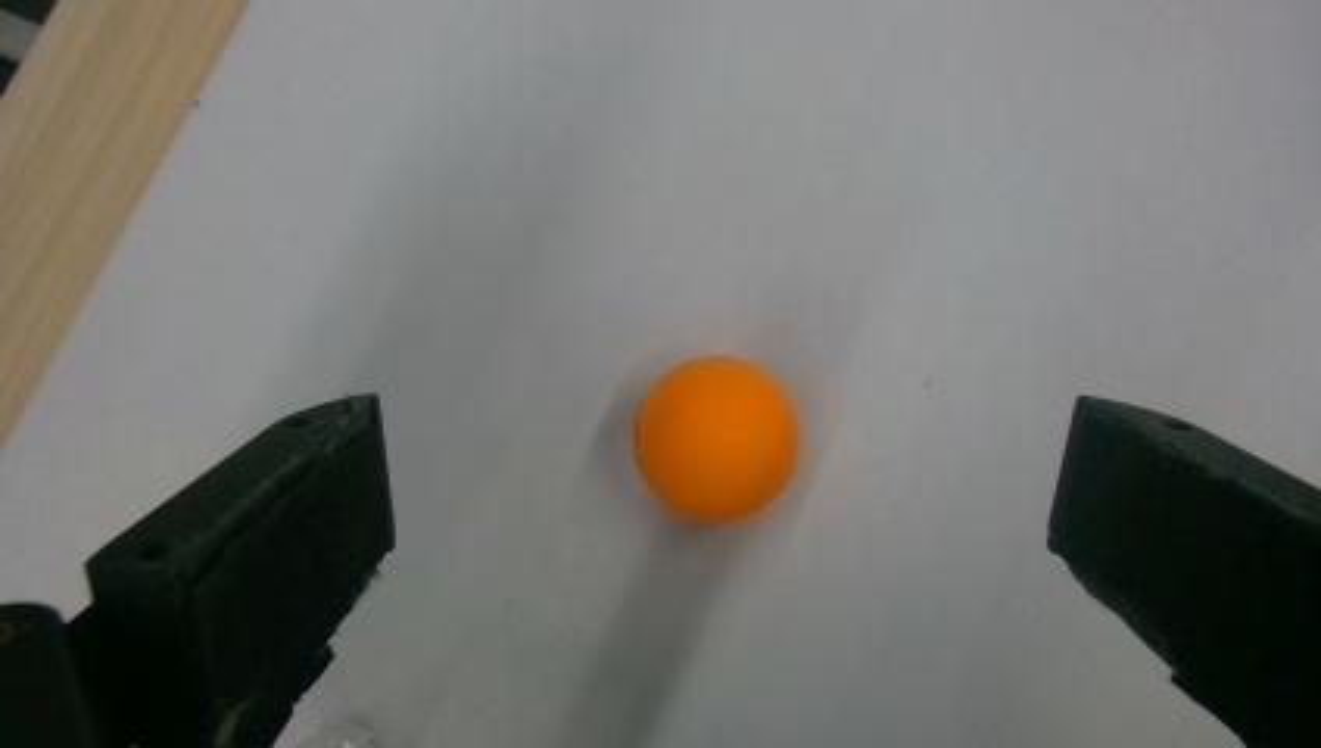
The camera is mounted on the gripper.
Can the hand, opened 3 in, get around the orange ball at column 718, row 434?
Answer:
Yes
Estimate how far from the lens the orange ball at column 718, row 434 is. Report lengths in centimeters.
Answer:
About 15.2 cm
